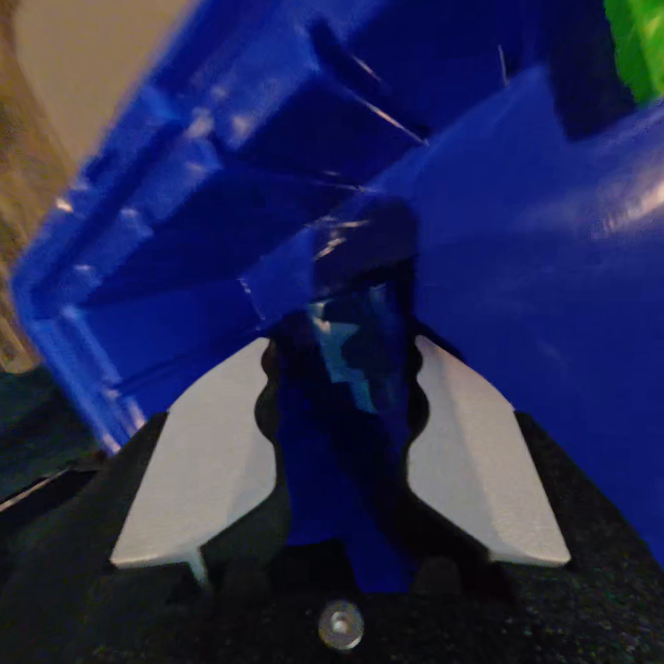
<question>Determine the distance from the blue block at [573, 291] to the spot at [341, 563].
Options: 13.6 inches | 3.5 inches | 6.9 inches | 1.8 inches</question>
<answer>6.9 inches</answer>
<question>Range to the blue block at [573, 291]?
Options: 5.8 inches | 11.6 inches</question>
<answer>5.8 inches</answer>
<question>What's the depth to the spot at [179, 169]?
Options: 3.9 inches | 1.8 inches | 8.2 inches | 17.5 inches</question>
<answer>3.9 inches</answer>
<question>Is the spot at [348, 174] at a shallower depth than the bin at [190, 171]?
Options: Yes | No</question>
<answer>No</answer>
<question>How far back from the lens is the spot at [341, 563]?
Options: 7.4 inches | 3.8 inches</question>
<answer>7.4 inches</answer>
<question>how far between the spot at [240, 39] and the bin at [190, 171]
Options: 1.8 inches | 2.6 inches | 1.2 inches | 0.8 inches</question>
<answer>1.2 inches</answer>
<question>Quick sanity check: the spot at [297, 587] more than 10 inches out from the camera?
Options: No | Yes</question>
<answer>No</answer>
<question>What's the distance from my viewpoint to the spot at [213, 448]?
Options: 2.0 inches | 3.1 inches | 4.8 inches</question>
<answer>3.1 inches</answer>
